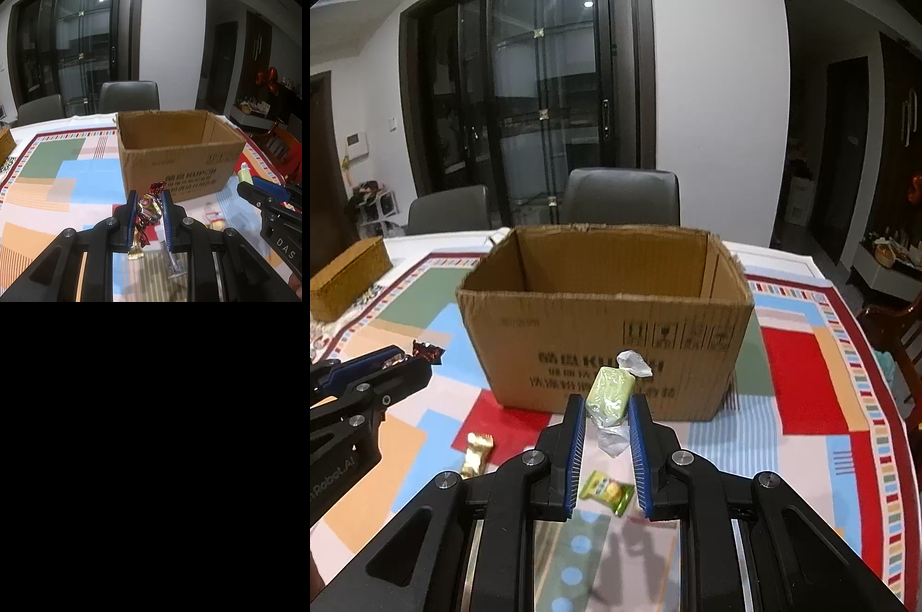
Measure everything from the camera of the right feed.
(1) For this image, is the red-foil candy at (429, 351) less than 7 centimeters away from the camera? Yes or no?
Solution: no
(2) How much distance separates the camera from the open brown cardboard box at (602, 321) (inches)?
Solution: 8 inches
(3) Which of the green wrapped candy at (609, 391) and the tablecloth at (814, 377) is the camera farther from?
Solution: the tablecloth
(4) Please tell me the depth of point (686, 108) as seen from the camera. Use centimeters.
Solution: 102 centimeters
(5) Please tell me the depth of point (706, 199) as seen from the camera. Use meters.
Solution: 1.26 meters
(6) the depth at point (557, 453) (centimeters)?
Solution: 8 centimeters
